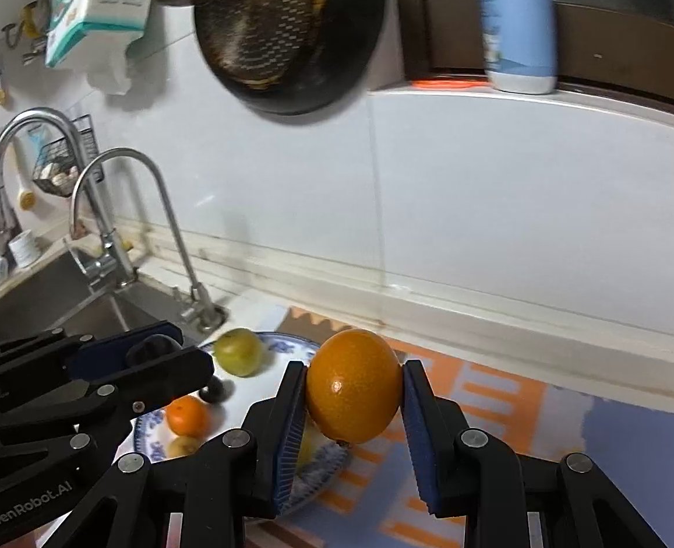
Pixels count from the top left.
(1) What is the depth value of point [368, 200], in cm? Roughly is fine.
Solution: Approx. 35 centimetres
(2) Find the depth of point [219, 143]. Use cm. Roughly is fine.
Solution: Approx. 42 centimetres
(3) Which lies at the greater depth: point [588, 13] or point [266, 436]?
Solution: Point [588, 13]
(4) From this vantage point, how far off is point [586, 8], in cm? Roughly is fine.
Solution: Approx. 19 centimetres
(5) Of point [529, 19] and point [62, 354], which one is farther from the camera?
Solution: Point [529, 19]
(6) What's the straight distance from point [219, 143] over to point [586, 8], in cm? Roughly is fine.
Solution: Approx. 44 centimetres
